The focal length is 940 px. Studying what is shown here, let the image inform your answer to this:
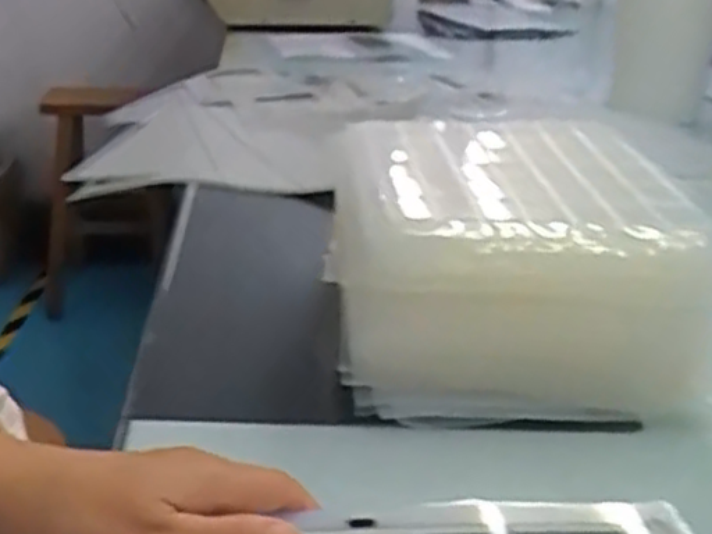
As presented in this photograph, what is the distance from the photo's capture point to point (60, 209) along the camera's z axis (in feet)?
9.335

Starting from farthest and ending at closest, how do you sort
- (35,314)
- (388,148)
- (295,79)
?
(35,314), (295,79), (388,148)

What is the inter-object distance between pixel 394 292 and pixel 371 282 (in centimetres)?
1.9

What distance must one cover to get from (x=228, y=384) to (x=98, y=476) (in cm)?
78.4

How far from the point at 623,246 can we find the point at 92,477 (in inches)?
14.68

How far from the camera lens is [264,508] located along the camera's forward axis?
0.402m

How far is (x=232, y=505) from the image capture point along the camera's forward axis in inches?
15.40

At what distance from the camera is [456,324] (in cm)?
62.1

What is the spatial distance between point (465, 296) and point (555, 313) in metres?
0.060

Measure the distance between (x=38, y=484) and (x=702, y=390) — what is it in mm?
444

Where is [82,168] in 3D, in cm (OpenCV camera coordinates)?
(-33.0, -11.9, 112.5)

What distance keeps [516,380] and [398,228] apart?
13.0cm

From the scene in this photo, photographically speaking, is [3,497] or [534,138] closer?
[3,497]

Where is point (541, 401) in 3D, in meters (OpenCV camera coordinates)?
(0.121, 0.088, 0.621)

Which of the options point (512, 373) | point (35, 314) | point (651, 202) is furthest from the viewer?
point (35, 314)

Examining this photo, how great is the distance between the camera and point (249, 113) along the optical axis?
1604 mm

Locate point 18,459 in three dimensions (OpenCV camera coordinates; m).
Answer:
(-0.140, 0.080, 0.386)

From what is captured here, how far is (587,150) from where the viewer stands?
80.4 centimetres

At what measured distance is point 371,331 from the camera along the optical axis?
0.623 m

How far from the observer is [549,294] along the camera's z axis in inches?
24.47

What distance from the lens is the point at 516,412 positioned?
620 millimetres

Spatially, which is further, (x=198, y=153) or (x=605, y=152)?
(x=198, y=153)

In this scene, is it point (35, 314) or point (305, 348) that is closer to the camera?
point (305, 348)
